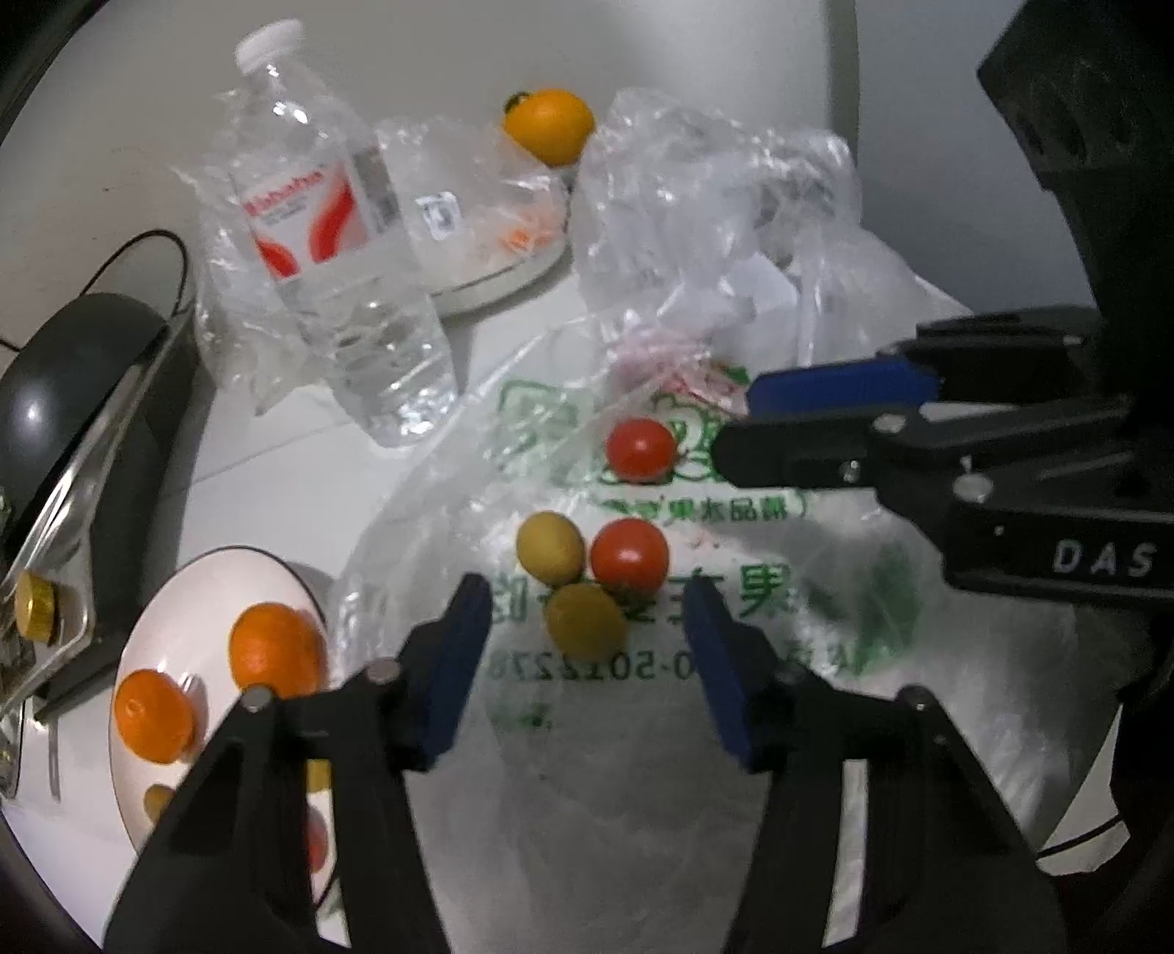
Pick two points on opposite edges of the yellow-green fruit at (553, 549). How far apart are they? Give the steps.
Physical size ≈ 2.4 cm
Opposite edges: (516, 549), (585, 549)
Size in pixels = 585 − 516 = 69 px
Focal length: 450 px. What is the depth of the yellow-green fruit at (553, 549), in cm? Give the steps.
Depth = focal length × physical size / size in pixels = 450 × 2.4 / 69 = 15.7 cm
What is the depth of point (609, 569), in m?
0.15
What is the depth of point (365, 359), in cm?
18.7
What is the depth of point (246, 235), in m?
0.18
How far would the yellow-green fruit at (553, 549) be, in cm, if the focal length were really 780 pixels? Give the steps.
Depth = focal length × physical size / size in pixels = 780 × 2.4 / 69 = 27.1 cm
